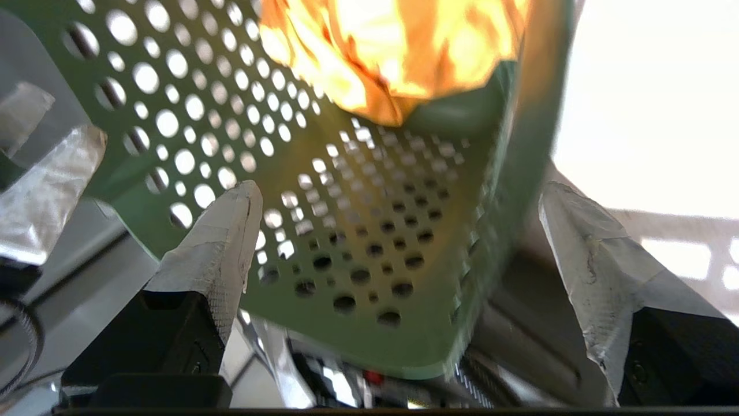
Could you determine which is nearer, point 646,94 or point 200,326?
point 200,326

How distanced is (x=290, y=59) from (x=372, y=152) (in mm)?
124

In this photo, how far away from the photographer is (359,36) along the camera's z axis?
308 mm

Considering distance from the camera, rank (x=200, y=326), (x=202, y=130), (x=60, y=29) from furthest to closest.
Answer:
(x=202, y=130) → (x=60, y=29) → (x=200, y=326)

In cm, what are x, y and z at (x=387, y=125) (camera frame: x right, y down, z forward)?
(1.6, -9.7, 43.2)

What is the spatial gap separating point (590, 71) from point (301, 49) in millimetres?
287

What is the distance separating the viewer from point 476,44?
28.1 cm

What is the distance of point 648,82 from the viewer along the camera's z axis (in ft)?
1.175

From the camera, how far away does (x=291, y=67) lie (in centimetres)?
36.6

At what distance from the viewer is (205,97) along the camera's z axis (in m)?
0.314

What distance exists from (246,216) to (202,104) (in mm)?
247

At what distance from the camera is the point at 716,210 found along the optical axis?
0.370 meters

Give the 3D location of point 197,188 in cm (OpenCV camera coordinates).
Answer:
(-15.3, -1.8, 32.3)

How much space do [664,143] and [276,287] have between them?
396mm

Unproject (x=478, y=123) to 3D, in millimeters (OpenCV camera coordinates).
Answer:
(113, -92, 401)

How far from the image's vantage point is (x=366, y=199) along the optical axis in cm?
35.8

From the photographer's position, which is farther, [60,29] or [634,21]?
[634,21]

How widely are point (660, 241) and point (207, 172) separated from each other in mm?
474

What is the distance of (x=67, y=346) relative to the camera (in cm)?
62.5

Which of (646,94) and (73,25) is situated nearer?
(73,25)

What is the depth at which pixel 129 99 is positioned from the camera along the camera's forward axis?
0.874 feet

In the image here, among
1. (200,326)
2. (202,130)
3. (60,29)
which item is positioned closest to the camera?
(200,326)

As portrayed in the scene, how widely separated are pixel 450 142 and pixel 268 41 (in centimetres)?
20.8
